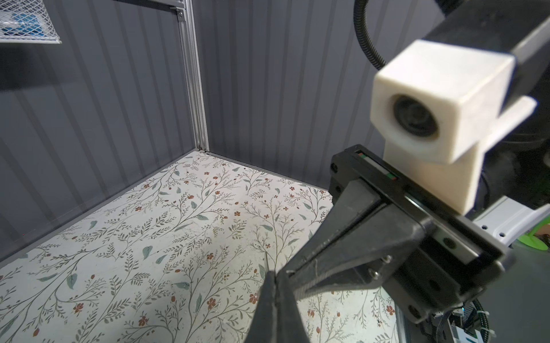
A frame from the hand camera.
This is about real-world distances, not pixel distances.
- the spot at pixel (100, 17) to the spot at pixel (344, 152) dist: 62 cm
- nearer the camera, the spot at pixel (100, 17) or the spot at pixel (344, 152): the spot at pixel (344, 152)
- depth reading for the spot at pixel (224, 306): 34 cm
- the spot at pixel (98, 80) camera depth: 46 cm
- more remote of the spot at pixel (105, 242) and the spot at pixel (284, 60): the spot at pixel (284, 60)
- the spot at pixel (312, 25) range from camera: 50 cm
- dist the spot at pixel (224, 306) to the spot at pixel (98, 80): 55 cm
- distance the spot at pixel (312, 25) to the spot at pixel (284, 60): 11 cm
